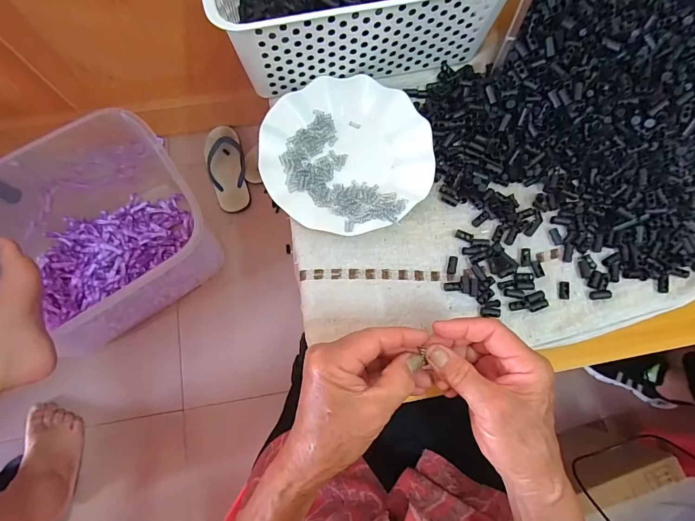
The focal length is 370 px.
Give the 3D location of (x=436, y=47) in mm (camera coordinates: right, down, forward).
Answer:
(99, -237, 409)

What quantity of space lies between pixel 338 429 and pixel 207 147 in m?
0.843

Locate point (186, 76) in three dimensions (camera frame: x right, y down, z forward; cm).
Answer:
(-33.7, -38.5, 77.1)

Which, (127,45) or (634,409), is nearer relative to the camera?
(127,45)

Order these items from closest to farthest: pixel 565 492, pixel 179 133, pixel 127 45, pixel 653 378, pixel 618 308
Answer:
1. pixel 565 492
2. pixel 618 308
3. pixel 127 45
4. pixel 653 378
5. pixel 179 133

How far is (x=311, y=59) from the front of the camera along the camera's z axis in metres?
0.383

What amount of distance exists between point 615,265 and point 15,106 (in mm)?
1103

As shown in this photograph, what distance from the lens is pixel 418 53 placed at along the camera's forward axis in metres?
0.411

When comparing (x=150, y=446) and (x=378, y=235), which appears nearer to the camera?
(x=378, y=235)

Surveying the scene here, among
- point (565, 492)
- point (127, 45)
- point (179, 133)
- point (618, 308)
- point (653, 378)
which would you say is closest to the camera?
point (565, 492)

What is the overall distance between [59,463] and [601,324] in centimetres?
93.3

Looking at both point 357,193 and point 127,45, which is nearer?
point 357,193

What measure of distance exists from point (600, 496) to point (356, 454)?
573 millimetres

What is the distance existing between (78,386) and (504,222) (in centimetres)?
89.6

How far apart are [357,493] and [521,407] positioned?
214 millimetres

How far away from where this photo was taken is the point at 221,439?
792 mm

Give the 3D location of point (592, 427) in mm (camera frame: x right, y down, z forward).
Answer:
(550, 375, 827)

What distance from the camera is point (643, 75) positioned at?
37.0 centimetres

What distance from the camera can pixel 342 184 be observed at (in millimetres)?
400

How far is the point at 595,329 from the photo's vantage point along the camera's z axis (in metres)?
0.368

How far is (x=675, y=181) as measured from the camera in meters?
0.377

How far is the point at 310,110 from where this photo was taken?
417 millimetres

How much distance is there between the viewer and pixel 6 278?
1.741 ft
